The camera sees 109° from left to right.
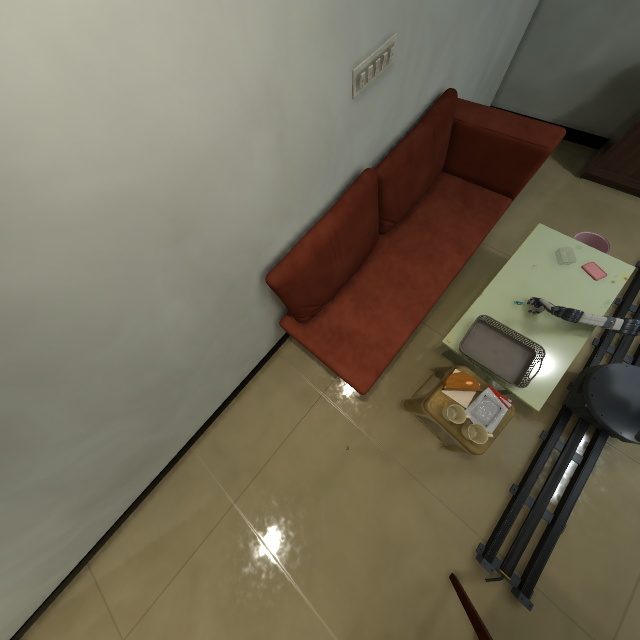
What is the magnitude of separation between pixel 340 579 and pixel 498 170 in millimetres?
2996

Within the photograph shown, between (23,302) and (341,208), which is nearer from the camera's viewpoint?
(23,302)

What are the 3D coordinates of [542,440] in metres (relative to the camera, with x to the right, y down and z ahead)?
(1.492, 0.808, 1.513)

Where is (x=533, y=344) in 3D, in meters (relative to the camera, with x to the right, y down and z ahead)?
(1.267, 0.145, 1.338)

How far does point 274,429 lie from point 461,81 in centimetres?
296.1

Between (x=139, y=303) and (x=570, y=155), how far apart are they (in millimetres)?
3852

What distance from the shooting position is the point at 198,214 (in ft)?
2.514

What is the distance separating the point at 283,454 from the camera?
5.520ft

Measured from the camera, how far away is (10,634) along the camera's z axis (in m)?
1.406

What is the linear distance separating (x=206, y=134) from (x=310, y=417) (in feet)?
5.617

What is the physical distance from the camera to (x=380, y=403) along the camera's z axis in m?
1.717

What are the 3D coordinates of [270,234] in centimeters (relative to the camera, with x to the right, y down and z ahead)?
(-23.8, -41.1, 108.5)

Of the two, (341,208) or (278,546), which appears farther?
(278,546)

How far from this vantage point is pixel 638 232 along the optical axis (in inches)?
75.51

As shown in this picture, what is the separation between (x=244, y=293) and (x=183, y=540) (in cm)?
181.3

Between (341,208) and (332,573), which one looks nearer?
(341,208)

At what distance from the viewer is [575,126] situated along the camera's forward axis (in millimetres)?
2251

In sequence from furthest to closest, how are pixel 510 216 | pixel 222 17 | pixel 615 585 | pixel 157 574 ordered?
pixel 510 216 > pixel 157 574 > pixel 615 585 > pixel 222 17

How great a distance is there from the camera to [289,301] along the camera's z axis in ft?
4.339

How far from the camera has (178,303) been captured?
91.5cm

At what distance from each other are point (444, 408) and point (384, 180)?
4.528 feet

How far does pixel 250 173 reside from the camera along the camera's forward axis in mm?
823

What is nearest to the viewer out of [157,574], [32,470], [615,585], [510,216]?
[32,470]
